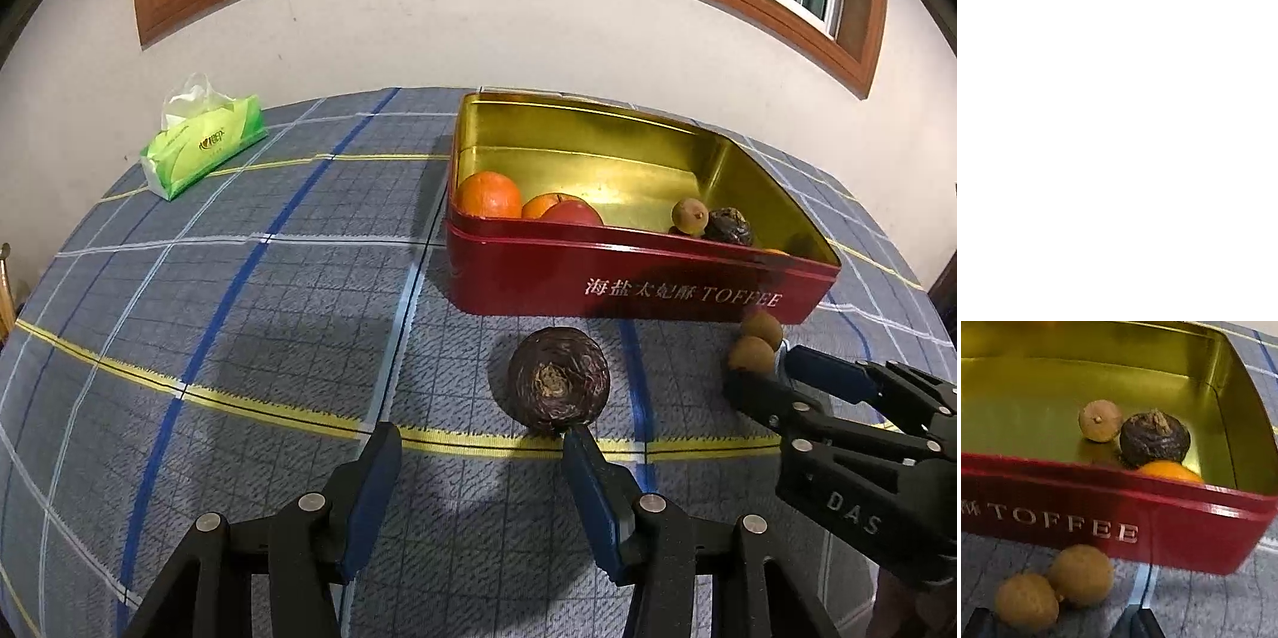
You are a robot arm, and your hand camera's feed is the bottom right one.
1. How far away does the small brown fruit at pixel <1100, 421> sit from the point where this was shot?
~18.0cm.
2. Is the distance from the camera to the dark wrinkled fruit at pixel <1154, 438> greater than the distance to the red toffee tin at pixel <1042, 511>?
Yes.
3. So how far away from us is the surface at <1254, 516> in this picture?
~11.6cm.
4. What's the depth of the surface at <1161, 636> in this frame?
~9.5cm.
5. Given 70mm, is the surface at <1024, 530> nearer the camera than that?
No.
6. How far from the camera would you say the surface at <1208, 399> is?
~25.0cm.
